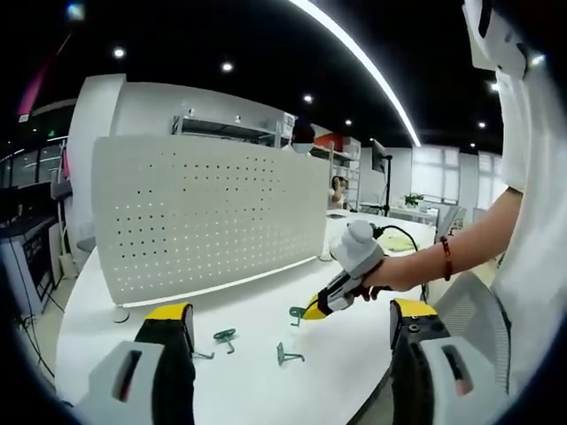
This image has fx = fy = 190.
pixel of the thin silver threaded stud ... Not visible.
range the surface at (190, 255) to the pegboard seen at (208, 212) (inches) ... 4.2
